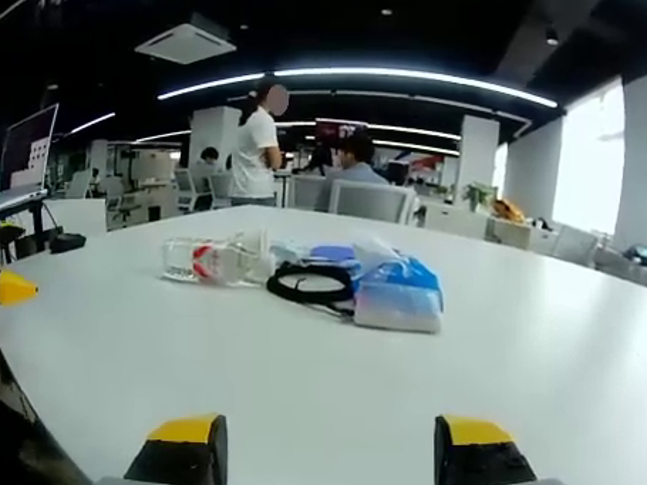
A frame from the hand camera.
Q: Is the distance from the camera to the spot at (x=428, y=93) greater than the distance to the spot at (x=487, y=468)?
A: yes
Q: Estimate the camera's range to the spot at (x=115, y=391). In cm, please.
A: 17 cm
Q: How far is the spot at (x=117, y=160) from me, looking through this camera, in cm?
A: 479 cm
